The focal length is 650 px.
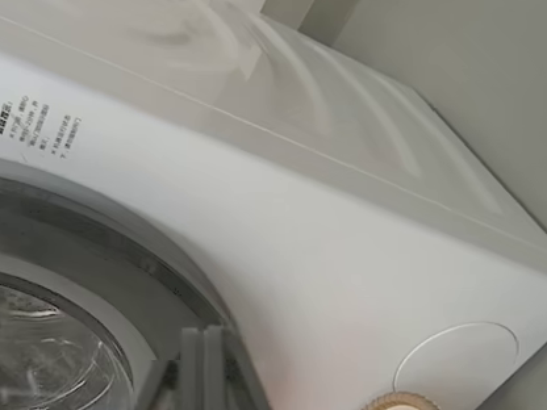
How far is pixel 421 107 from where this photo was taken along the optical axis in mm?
860

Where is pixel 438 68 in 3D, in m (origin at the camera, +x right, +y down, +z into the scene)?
(0.211, -0.176, 0.920)

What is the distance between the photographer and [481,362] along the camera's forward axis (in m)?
0.57

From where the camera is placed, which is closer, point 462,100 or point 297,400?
point 297,400

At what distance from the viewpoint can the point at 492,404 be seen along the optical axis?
624 mm

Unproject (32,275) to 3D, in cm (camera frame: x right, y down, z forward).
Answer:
(-16.2, 4.6, 41.0)

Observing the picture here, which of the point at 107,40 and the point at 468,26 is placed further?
the point at 468,26

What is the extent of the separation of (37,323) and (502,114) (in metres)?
0.56

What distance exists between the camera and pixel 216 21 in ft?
2.30

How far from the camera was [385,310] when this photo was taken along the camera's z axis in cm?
51.9

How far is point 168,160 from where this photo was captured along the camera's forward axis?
417mm

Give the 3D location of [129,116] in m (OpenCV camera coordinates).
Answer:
(-0.090, -0.054, 0.397)

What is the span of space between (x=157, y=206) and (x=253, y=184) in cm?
6.6

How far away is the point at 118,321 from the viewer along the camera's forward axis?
45.1 centimetres

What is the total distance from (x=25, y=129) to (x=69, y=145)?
2.8 centimetres

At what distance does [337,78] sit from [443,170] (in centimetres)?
17.9

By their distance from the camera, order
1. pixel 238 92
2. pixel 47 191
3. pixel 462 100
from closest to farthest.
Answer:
pixel 47 191, pixel 238 92, pixel 462 100

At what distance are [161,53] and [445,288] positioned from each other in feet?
0.94

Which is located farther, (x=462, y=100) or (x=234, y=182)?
(x=462, y=100)

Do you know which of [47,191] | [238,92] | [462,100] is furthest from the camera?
[462,100]

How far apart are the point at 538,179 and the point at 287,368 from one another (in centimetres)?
33.7

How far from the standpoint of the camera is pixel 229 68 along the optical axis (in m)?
0.57

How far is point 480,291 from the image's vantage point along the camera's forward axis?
1.731 ft
